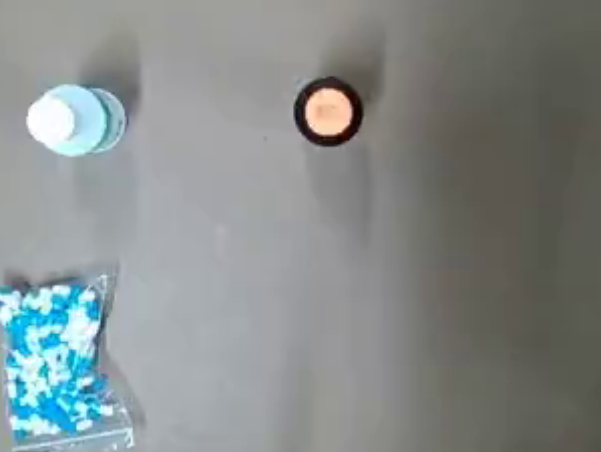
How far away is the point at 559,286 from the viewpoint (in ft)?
1.900

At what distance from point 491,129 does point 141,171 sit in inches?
10.16

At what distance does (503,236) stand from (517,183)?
4.0 centimetres

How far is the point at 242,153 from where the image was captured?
0.573 metres

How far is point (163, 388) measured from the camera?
1.960ft

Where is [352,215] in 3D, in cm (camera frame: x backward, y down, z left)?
(-57.7, -0.8, -3.9)

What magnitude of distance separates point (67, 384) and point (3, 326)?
64mm

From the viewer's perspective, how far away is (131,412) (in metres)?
0.600

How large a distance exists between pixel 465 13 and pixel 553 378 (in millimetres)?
282

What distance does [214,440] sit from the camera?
60.2 cm

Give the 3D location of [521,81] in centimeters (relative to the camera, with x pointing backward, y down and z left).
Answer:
(-56.1, -10.6, -16.1)

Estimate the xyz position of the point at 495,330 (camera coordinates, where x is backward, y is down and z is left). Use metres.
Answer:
(-0.585, 0.079, -0.148)

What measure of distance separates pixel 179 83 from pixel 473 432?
0.343 metres

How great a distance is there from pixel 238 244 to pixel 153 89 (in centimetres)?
12.8

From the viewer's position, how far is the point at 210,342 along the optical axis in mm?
592

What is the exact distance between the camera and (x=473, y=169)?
57.0 cm

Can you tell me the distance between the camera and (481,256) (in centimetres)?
57.8

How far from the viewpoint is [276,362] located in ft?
1.944
